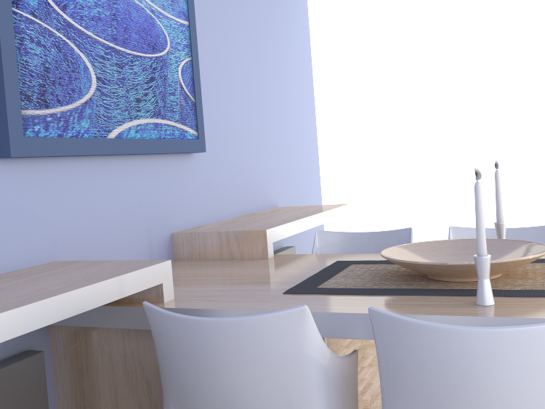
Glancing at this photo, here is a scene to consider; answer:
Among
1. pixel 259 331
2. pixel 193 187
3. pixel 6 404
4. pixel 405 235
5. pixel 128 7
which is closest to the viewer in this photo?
pixel 259 331

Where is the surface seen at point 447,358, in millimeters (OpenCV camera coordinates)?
(342, 302, 1292)

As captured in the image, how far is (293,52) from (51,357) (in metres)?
2.95

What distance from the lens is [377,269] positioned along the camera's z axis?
2261 millimetres

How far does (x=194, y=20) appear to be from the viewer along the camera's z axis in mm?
3002

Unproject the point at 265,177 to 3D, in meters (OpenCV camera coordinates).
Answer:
(-0.04, -0.16, 3.89)

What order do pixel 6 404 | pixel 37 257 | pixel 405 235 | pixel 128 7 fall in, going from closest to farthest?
pixel 6 404, pixel 37 257, pixel 128 7, pixel 405 235

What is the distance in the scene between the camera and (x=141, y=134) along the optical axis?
8.38 ft

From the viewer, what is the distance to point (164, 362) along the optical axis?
5.26 ft

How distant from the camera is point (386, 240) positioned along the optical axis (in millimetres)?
2907

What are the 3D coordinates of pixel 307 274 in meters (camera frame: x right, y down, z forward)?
(0.12, 0.24, 2.27)

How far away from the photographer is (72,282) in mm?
1686

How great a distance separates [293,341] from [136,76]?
1.48 metres

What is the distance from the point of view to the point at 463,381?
129 cm

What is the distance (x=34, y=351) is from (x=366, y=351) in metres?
2.20

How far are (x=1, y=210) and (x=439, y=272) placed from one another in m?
1.33

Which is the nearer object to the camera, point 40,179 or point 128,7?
point 40,179

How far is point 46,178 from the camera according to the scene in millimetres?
2136

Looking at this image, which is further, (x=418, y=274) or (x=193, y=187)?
(x=193, y=187)

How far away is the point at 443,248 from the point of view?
2.24 m

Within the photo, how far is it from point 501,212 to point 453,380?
1181mm

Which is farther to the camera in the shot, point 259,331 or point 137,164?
point 137,164

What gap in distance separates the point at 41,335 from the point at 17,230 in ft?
1.19
